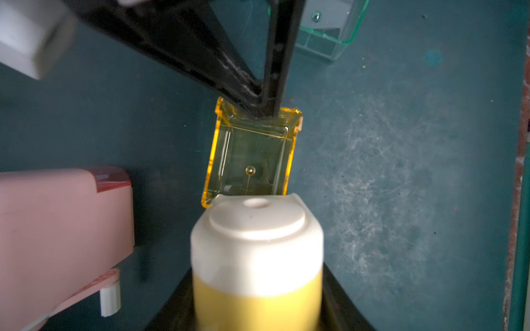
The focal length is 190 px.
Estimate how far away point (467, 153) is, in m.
0.121
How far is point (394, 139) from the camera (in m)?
0.125
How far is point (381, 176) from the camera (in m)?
0.126
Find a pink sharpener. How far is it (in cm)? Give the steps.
Location: (67, 232)
Opposite edges: (66, 169), (66, 307)
Size in the image = 307 - 169 = 138 px
True size: about 7.6 cm
Depth = focal length * true size / size in the image = 190 * 7.6 / 138 = 10.5 cm
